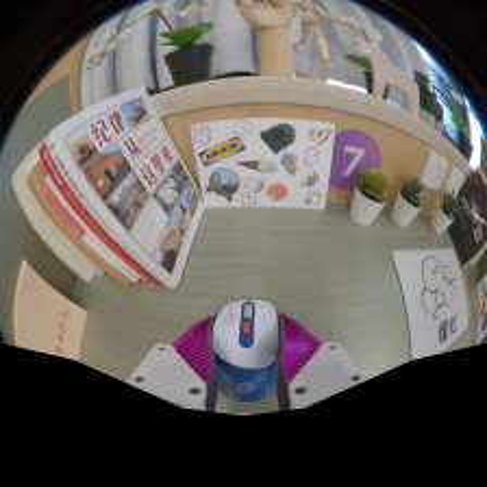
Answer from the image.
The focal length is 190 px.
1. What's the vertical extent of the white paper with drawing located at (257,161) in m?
about 0.140 m
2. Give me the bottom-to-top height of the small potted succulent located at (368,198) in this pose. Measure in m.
about 0.089 m
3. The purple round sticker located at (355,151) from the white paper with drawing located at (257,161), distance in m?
about 0.160 m
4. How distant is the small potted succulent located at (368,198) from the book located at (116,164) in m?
about 0.342 m
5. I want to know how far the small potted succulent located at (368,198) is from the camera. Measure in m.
about 0.248 m
